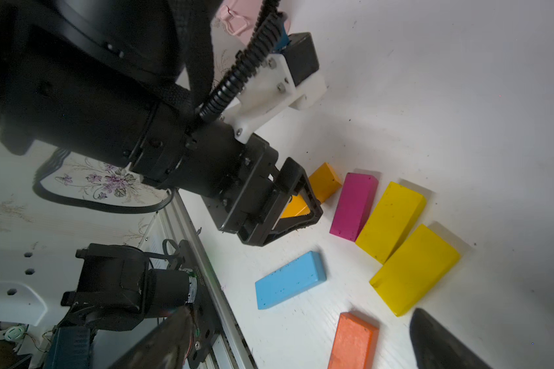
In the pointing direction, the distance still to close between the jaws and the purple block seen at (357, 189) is 127 mm.
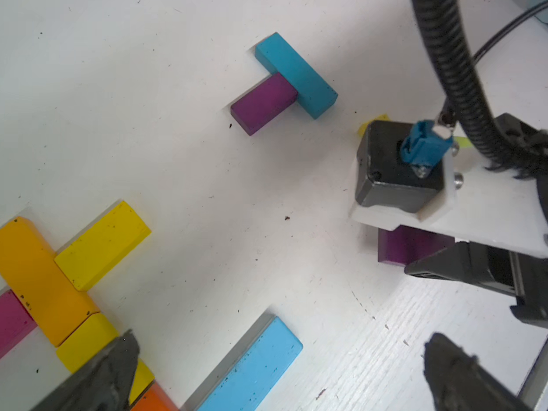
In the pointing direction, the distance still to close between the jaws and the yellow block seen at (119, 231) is 122 mm.
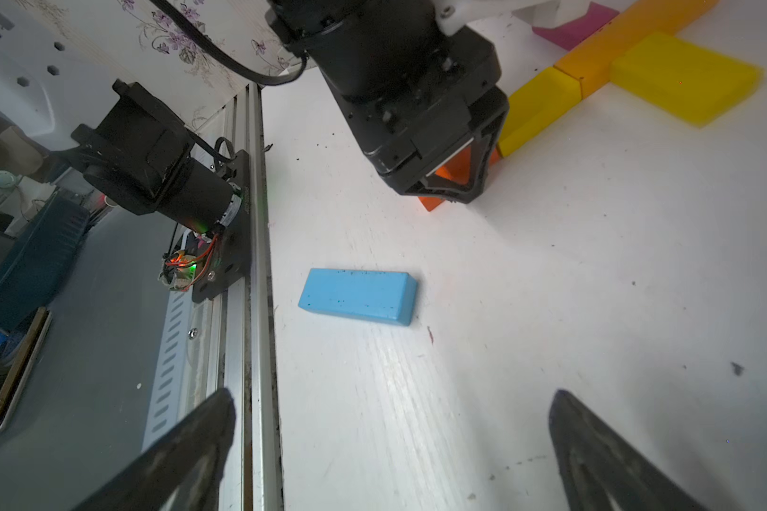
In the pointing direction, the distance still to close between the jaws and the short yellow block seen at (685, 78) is 122 mm.
